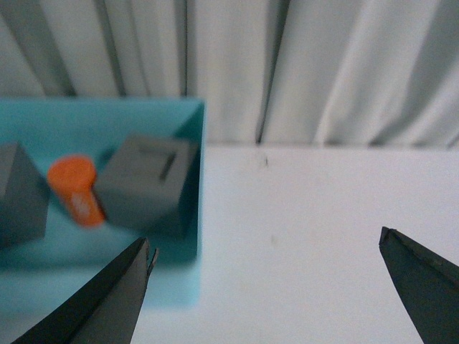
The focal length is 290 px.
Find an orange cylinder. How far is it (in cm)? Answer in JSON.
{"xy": [72, 173], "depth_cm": 30.1}
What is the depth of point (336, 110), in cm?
43.3
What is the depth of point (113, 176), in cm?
30.0
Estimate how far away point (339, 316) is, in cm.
29.3
